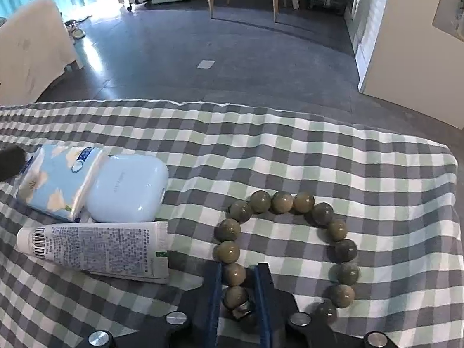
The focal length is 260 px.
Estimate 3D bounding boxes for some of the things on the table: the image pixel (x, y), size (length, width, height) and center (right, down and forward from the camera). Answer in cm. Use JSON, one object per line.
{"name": "white cream tube", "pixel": [138, 251], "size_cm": [11.0, 2.9, 1.9], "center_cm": [-8.9, 4.1, 12.6]}
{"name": "light blue earbuds case", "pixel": [130, 188], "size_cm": [4.7, 4.4, 1.6], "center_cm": [-6.2, 1.0, 14.4]}

